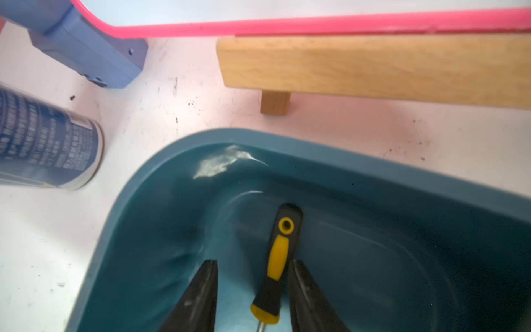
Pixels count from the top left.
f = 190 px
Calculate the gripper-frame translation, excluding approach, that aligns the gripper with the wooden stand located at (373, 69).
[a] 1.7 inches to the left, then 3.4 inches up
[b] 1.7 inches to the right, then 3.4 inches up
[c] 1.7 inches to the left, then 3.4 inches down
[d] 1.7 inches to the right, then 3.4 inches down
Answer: b
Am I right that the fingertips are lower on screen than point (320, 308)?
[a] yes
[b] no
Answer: b
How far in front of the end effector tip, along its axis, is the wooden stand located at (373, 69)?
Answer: 0.6 inches
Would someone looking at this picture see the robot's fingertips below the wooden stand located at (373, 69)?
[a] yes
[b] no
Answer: a
